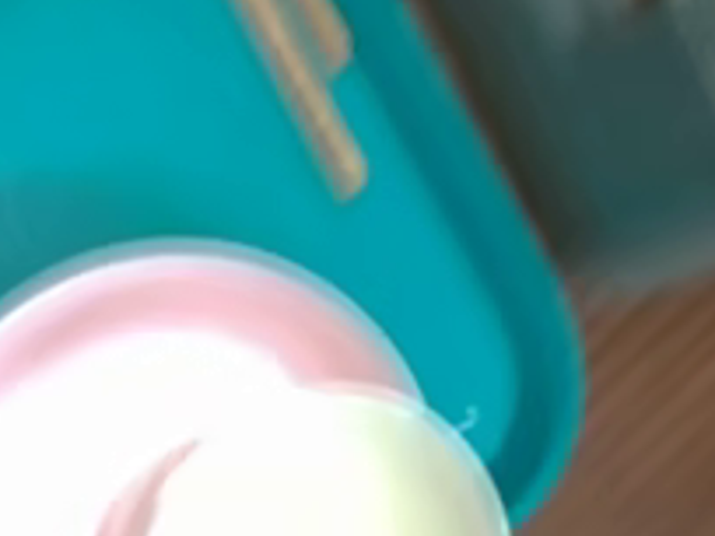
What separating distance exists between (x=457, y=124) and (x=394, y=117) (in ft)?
0.063

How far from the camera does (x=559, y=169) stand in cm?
33.0

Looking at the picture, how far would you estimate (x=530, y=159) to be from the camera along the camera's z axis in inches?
13.36

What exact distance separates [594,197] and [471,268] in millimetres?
42

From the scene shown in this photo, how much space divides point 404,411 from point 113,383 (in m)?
0.073

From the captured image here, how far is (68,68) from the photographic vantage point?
0.308 m

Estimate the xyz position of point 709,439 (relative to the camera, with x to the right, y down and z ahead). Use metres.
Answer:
(0.117, 0.057, 0.365)

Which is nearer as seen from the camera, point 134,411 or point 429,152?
point 134,411

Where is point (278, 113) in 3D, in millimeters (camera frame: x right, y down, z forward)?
(-20, -42, 326)

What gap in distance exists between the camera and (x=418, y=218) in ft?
1.104

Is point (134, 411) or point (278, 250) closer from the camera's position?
point (134, 411)

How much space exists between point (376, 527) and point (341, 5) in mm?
155

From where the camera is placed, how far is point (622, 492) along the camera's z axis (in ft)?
1.150

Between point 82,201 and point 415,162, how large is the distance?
9.4 cm

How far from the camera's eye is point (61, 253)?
0.985 feet

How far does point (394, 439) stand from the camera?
255 mm

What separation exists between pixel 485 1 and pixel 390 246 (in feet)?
0.244

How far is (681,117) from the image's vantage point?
11.12 inches

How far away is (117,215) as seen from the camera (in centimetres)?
30.7

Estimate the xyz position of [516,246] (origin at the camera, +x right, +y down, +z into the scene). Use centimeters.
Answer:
(4.7, -0.6, 33.0)
